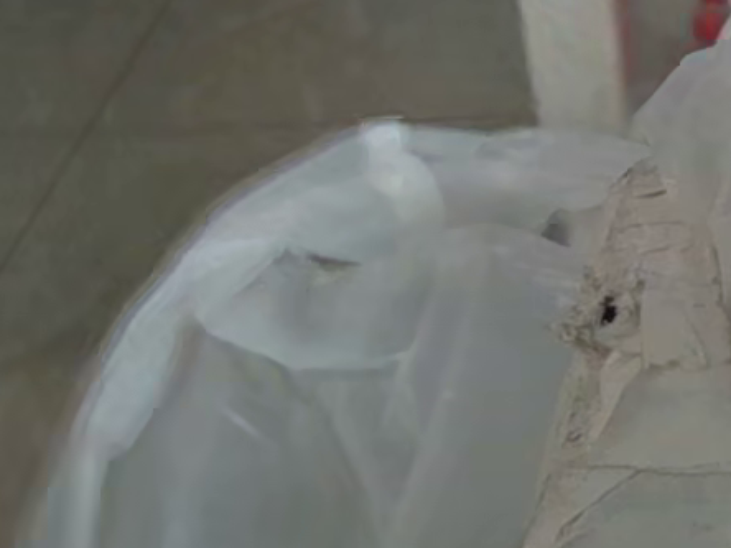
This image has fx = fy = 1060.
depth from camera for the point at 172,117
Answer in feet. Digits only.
4.5
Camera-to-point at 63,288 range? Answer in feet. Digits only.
3.9
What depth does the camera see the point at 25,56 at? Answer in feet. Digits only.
5.1
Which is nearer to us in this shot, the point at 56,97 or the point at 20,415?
point at 20,415
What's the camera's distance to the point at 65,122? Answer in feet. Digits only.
4.6
